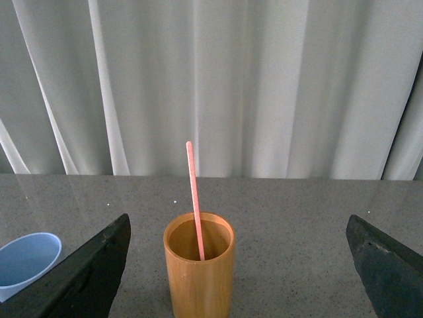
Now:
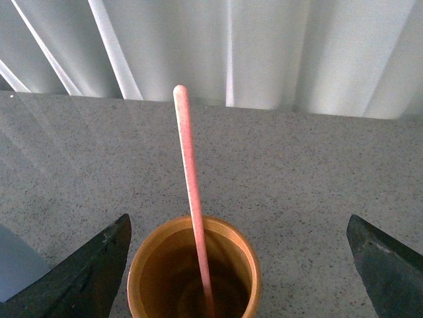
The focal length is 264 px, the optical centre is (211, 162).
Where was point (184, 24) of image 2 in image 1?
[165, 122]
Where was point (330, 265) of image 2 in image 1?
[277, 263]
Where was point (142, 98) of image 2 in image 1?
[129, 174]
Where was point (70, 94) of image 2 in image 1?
[67, 173]
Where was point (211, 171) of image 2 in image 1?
hidden
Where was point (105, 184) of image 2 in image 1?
hidden
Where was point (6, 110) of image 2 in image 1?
[8, 187]
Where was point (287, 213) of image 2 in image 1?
[245, 236]
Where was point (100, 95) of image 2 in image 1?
[94, 173]
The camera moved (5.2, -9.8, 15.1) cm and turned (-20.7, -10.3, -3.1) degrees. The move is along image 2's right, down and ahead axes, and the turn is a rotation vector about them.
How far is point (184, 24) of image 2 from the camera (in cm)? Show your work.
Match in image 1: (165, 122)
Lens distortion: small
Corrected for the turn = (165, 122) rotated by (20.7, 10.3, 3.1) degrees = (216, 14)
Parallax in x = 216 − 184 = 32 px
Pixels from centre = 216 − 211 = 5 px
Depth = (focal length × move right − pixels from centre × move ahead) / parallax = (264 × 5.2 − 5 × 15.1) / 32 = (1372.8 − 75.5) / 32 = 1297.3 / 32 = 40.5 cm
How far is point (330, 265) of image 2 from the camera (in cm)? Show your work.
Match in image 1: (277, 263)
Lens distortion: small
Corrected for the turn = (277, 263) rotated by (20.7, 10.3, 3.1) degrees = (321, 170)
Parallax in y = 170 − 265 = -95 px
Pixels from centre = 170 − 162 = 8 px
Depth = (focal length × move down − pixels from centre × move ahead) / parallax = (264 × (-9.8) − 8 × 15.1) / (-95) = (-2587.2 − 120.8) / (-95) = -2708 / (-95) = 28.5 cm
